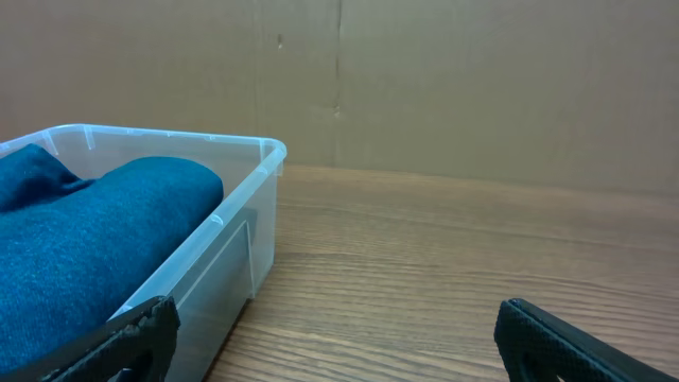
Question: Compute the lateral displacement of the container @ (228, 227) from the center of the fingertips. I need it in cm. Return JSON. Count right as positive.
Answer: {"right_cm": -7.5}

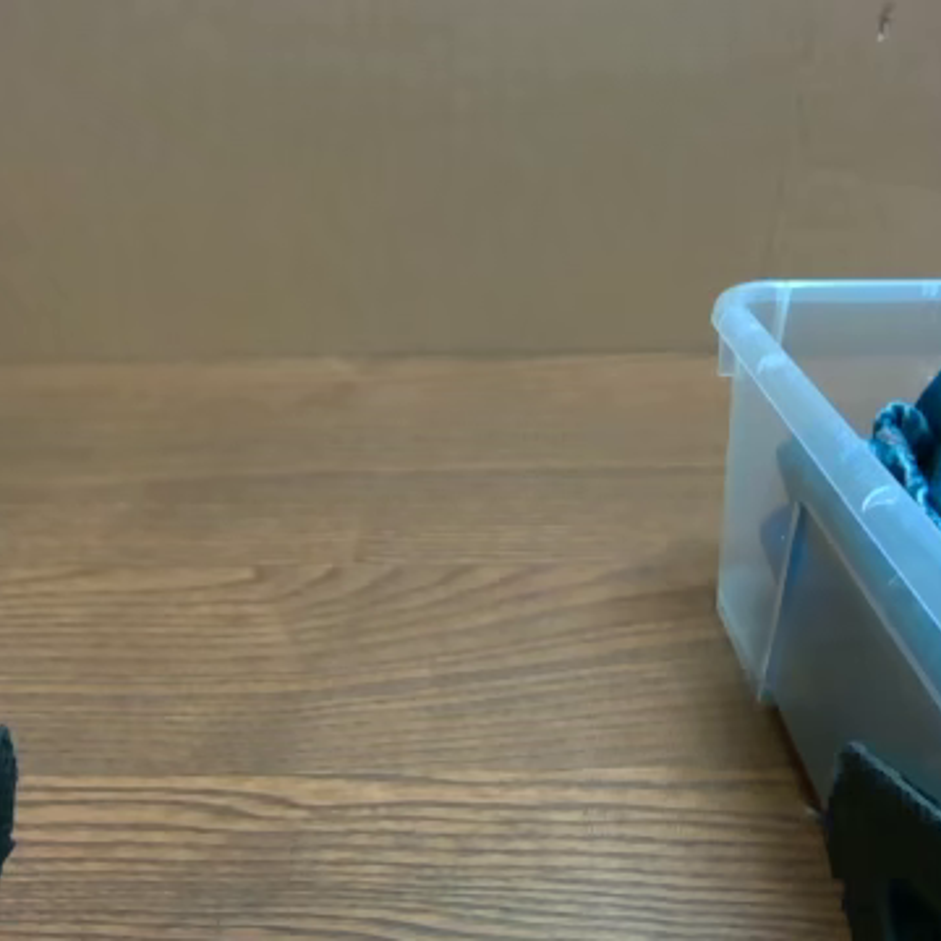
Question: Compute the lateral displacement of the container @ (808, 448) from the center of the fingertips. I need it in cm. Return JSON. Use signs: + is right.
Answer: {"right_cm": 11.1}

